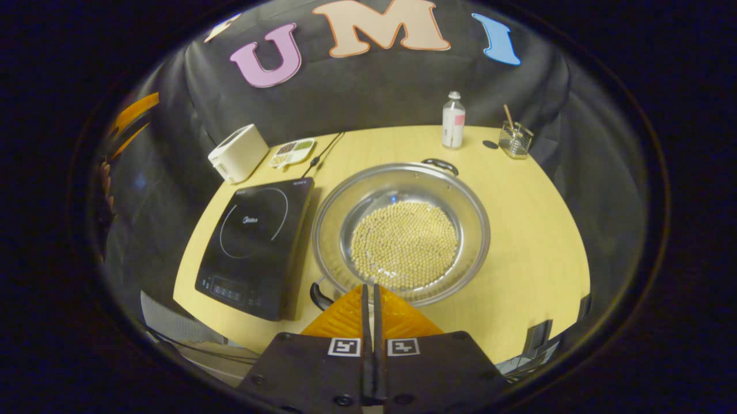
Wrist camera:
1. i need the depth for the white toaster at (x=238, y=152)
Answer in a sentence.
It's roughly 48.7 centimeters from the lens.
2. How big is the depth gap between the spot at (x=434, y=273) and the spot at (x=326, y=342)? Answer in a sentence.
The gap is 19.9 centimeters.
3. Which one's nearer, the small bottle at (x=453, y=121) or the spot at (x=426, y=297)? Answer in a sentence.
The spot at (x=426, y=297) is nearer the lens.
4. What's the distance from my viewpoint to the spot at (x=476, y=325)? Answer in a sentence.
It's about 19.6 centimeters away.
